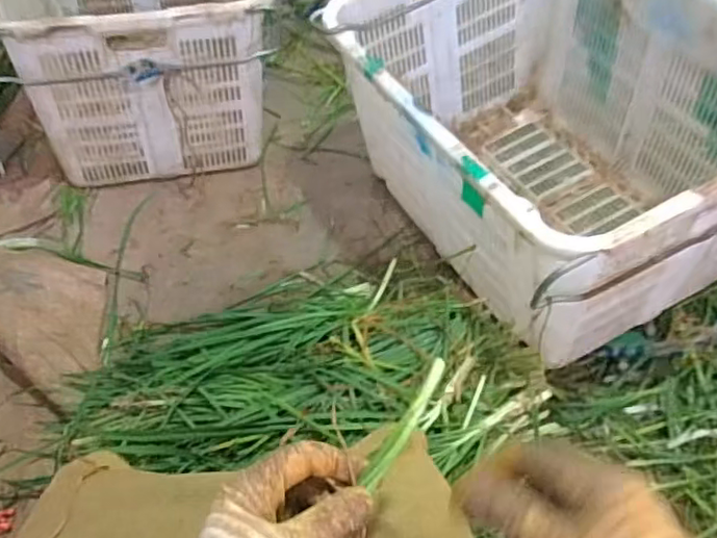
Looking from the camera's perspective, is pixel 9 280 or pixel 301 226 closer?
pixel 9 280

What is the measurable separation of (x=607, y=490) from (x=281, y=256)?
954 millimetres

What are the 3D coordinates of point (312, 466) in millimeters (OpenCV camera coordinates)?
(-26, 111, 346)

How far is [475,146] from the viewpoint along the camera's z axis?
54.18 inches

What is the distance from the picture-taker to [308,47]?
64.64 inches

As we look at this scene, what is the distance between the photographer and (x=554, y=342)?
959mm

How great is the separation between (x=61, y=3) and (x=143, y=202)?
595 millimetres

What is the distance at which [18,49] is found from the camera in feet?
3.395

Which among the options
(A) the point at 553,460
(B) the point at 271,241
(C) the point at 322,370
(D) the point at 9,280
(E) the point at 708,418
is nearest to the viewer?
(A) the point at 553,460

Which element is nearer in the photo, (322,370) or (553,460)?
(553,460)

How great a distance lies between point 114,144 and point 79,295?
323mm

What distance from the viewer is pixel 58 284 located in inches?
42.45

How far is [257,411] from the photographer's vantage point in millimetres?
813

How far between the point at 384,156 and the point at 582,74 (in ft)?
1.321

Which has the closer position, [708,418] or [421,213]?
[708,418]

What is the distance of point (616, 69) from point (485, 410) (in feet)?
2.265

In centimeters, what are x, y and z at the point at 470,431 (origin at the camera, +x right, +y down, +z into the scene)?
(14.3, 21.2, 81.6)

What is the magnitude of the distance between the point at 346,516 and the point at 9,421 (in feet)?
2.642

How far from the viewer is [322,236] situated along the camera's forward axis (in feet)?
4.115

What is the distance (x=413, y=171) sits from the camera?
1108mm

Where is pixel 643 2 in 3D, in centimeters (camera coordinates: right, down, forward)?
(43.7, -40.4, 107.2)

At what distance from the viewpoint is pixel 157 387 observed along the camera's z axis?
84.8cm

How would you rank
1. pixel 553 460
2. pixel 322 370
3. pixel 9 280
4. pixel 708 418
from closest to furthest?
pixel 553 460
pixel 322 370
pixel 708 418
pixel 9 280
